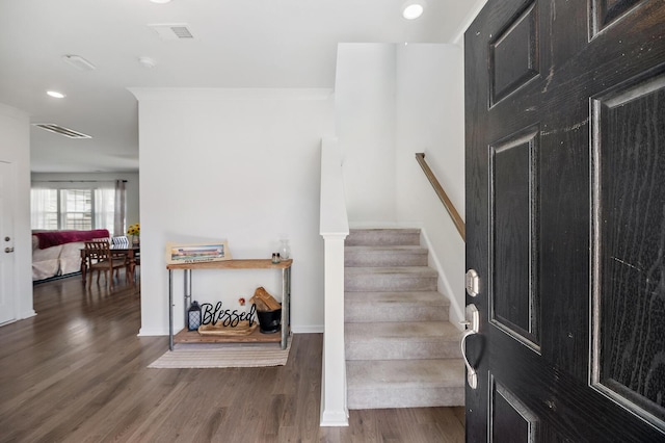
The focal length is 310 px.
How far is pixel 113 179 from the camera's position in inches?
334

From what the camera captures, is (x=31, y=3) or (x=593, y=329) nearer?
(x=593, y=329)

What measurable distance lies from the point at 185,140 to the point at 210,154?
11.1 inches

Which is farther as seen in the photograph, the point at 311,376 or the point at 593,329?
the point at 311,376

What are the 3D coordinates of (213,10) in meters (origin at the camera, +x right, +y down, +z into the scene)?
(-0.74, -1.31, 1.89)

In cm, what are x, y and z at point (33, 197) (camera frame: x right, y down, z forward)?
(-816, -67, 834)

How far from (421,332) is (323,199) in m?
1.20

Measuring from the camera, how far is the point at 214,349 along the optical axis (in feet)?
9.14

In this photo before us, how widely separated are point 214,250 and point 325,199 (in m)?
1.44

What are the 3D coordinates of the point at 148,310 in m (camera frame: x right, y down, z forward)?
(-1.88, 0.91, 3.11)

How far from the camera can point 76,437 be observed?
169cm

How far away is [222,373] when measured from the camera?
238cm

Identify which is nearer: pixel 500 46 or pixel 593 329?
pixel 593 329

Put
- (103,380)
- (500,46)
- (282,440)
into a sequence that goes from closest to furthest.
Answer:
(500,46) < (282,440) < (103,380)

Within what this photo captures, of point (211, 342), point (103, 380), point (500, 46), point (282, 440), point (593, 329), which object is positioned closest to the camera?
point (593, 329)

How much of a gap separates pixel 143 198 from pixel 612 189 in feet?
11.6

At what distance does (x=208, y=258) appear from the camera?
9.48 ft

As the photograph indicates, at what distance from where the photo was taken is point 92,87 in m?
3.01

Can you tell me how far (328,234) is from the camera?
180cm

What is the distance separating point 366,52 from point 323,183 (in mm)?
2912

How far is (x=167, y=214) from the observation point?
313 cm

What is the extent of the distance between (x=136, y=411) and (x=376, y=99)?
13.8 ft

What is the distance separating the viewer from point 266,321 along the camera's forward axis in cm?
285
